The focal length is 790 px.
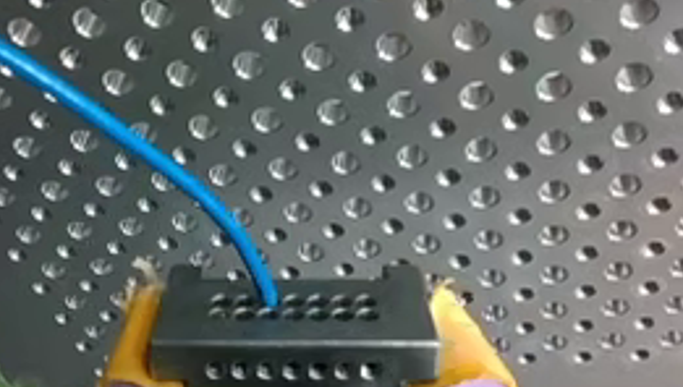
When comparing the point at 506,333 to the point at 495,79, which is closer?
the point at 495,79

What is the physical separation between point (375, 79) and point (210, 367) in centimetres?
13.2

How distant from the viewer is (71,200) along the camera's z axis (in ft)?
0.87

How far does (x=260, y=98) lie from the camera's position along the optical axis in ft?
0.75

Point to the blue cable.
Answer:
[48, 79]

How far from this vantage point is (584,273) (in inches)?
10.80

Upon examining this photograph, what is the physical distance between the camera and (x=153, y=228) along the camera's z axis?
0.27 meters

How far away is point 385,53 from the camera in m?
0.22

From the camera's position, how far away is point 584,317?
29.1cm

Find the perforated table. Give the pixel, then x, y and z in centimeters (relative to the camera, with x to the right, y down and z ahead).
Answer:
(571, 74), at (6.1, -3.2, 21.7)

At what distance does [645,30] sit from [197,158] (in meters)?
0.13

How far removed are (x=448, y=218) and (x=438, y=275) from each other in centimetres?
2.8

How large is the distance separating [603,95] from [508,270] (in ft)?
0.25

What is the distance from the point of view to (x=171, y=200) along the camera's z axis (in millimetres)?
261

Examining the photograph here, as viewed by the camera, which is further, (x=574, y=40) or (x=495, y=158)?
(x=495, y=158)

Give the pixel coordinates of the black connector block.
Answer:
[299, 320]

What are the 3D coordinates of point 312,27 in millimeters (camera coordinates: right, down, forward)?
(-8, -44, 211)

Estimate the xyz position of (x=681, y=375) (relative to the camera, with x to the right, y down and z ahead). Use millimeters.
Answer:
(130, 70, 313)

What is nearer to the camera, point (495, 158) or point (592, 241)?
point (495, 158)

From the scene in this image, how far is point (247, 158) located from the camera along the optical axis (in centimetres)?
24.6
